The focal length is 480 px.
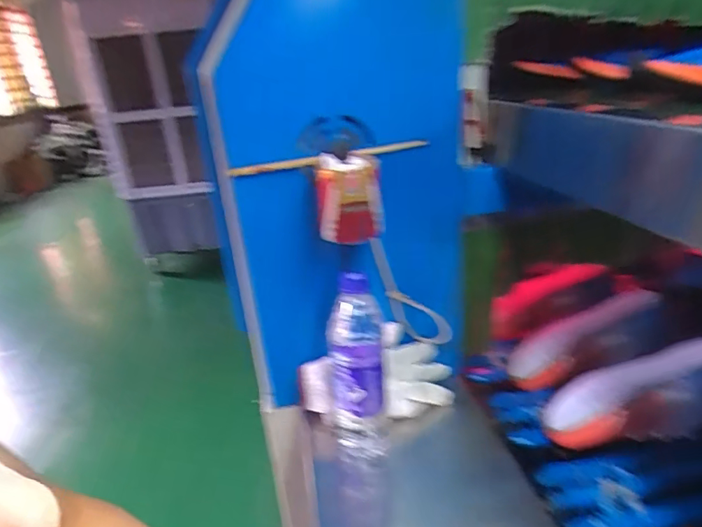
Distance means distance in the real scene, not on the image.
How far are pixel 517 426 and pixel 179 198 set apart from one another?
2.373m

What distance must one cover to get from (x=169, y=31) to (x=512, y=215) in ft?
7.755

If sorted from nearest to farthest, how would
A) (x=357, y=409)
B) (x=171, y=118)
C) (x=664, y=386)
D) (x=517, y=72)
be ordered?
(x=357, y=409) → (x=664, y=386) → (x=517, y=72) → (x=171, y=118)

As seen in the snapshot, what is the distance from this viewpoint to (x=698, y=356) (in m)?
0.604

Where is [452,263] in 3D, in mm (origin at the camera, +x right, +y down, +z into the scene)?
(150, 1, 706)

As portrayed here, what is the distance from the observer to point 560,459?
22.89 inches

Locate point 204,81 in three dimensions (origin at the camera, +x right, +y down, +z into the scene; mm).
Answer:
(-170, -211, 551)

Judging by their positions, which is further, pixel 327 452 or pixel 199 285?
pixel 199 285

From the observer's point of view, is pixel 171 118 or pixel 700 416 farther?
pixel 171 118

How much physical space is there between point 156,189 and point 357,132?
233.9 cm

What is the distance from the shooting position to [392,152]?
0.553 metres

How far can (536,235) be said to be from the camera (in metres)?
0.649

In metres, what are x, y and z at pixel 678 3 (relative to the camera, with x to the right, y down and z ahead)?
(0.406, -0.322, 0.589)

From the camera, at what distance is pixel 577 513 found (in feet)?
1.704

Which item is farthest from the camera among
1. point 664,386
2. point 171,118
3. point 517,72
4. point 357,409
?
point 171,118

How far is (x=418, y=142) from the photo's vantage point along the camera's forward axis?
1.788 feet

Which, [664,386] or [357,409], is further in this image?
[664,386]

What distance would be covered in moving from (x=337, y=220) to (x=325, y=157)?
0.072 meters

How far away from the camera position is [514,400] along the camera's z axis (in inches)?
26.77

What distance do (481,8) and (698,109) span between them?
25.7cm

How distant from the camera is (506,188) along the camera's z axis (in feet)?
1.978

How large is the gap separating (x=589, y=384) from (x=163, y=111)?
2.653m

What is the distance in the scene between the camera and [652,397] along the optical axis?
0.580 meters
